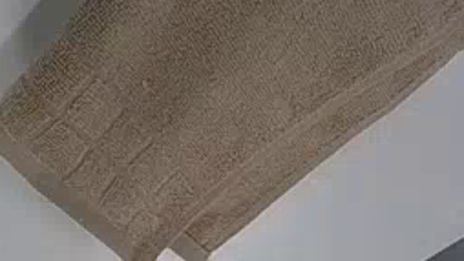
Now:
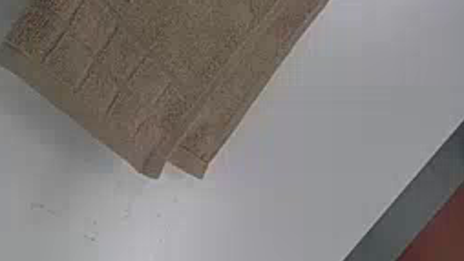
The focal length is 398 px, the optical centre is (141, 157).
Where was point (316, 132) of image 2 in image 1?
[374, 126]
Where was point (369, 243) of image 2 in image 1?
[435, 260]
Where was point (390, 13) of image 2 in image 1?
out of view
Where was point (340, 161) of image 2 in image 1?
[400, 171]
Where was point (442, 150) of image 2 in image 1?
out of view
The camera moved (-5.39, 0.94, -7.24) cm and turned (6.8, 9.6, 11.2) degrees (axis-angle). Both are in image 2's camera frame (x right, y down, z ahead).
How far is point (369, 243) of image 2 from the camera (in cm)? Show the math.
Same point in image 1: (435, 260)
Lens distortion: small
With the camera's turn undone = (435, 260) rotated by (-6.8, -9.6, -11.2) degrees = (366, 249)
Shift in y = 249 - 243 = 6 px, too small to triangulate
Depth by eye: about 176.3 cm
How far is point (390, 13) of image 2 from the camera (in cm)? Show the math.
Same point in image 1: out of view, so can't triangulate
Depth by eye: about 33.6 cm
